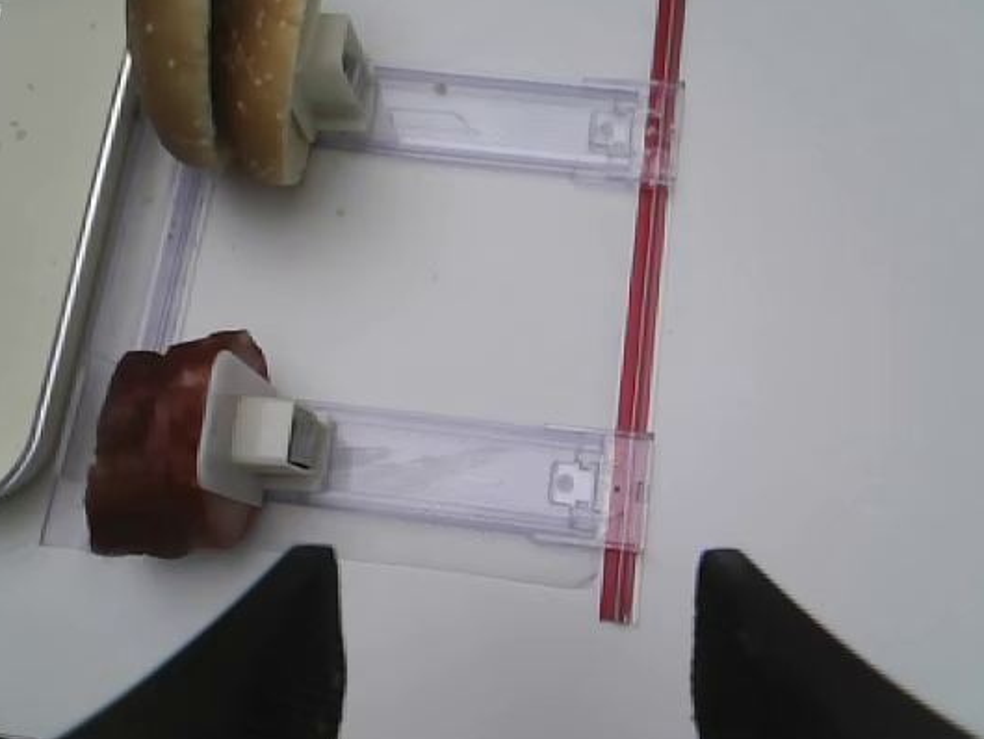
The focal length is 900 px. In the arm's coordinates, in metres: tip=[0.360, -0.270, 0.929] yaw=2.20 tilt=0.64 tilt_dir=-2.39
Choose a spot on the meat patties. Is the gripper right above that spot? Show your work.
Meat patties: pixel (153, 450)
Where the gripper would land: (559, 608)
Gap right in the picture ≈ -0.106 m
Gap up in the picture ≈ 0.040 m
Picture right, in the arm's axes = (cos(yaw), sin(yaw)) = (cos(2.20), sin(2.20)) = (-0.589, 0.808)
Picture up, in the arm's axes = (-sin(yaw), cos(yaw)) = (-0.808, -0.589)
Move = gap right * picture right + gap up * picture up = -0.106 * (-0.589, 0.808) + 0.040 * (-0.808, -0.589) = (0.030, -0.109) m
New position = tip + move = (0.360, -0.270) + (0.030, -0.109) = (0.390, -0.379) m
Length of the move = sqrt(0.030^2 + (-0.109)^2) = 0.113 m
Lined up (within 0.02 m)? 0.113 >= 0.02, so no
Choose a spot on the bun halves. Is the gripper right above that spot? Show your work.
Bun halves: pixel (225, 52)
Where the gripper would land: (559, 608)
Gap right in the picture ≈ -0.091 m
Gap up in the picture ≈ 0.152 m
Picture right, in the arm's axes = (cos(yaw), sin(yaw)) = (cos(2.20), sin(2.20)) = (-0.589, 0.808)
Picture up, in the arm's axes = (-sin(yaw), cos(yaw)) = (-0.808, -0.589)
Move = gap right * picture right + gap up * picture up = -0.091 * (-0.589, 0.808) + 0.152 * (-0.808, -0.589) = (-0.069, -0.163) m
New position = tip + move = (0.360, -0.270) + (-0.069, -0.163) = (0.291, -0.433) m
Length of the move = sqrt((-0.069)^2 + (-0.163)^2) = 0.177 m
Lined up (within 0.02 m)? 0.177 >= 0.02, so no
